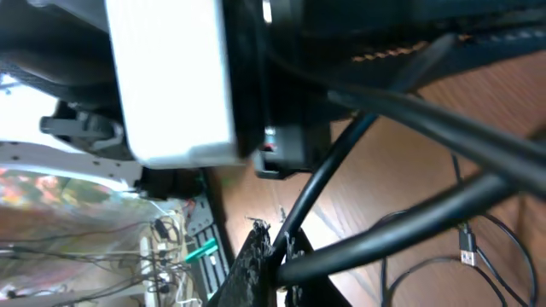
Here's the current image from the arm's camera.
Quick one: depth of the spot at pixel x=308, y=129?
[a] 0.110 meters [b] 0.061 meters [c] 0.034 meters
[a] 0.110 meters
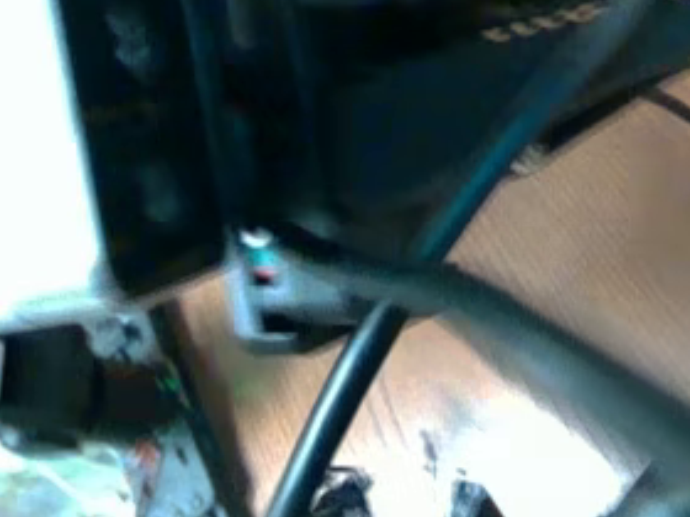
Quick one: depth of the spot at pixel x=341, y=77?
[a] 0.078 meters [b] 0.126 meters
[b] 0.126 meters
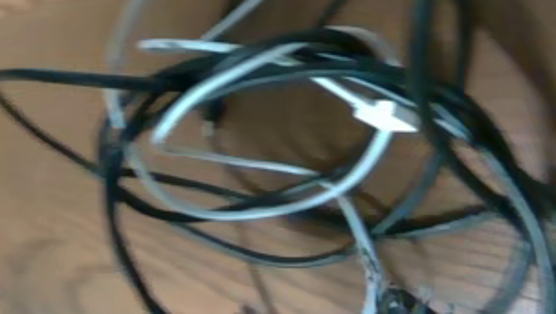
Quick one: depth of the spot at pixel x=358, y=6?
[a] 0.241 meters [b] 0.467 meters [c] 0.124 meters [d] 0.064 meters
[a] 0.241 meters
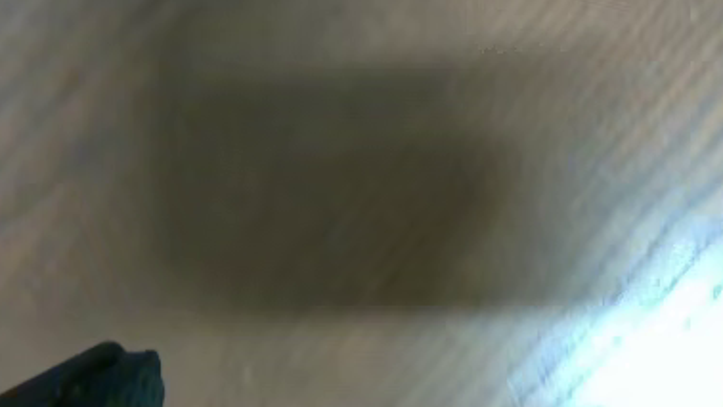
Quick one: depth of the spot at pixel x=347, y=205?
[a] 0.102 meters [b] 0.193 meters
[b] 0.193 meters
